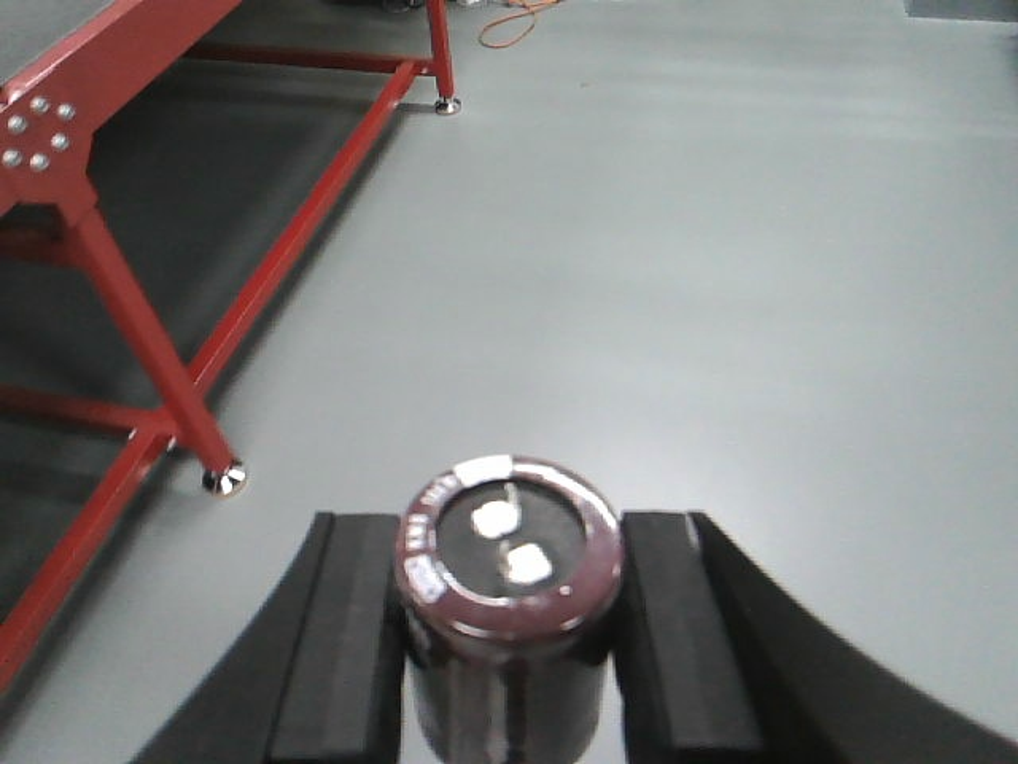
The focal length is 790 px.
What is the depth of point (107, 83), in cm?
101.2
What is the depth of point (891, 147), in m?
1.980
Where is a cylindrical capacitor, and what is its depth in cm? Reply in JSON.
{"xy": [511, 541], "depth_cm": 12.2}
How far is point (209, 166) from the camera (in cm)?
210.9
